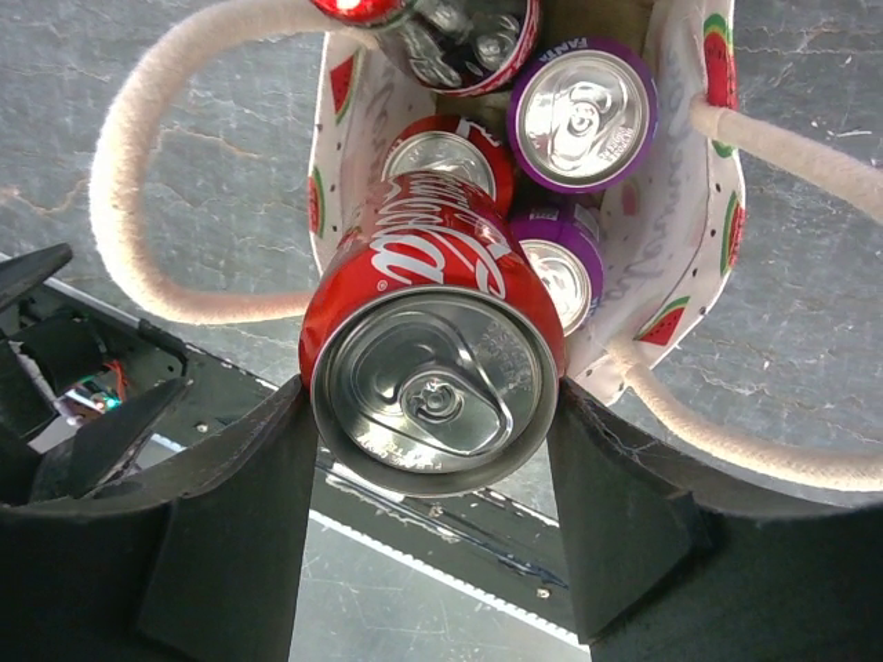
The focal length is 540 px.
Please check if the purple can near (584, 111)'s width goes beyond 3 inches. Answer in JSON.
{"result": false}
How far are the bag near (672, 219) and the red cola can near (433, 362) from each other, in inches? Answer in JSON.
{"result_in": 7.4}
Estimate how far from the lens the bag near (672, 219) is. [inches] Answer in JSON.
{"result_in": 10.2}
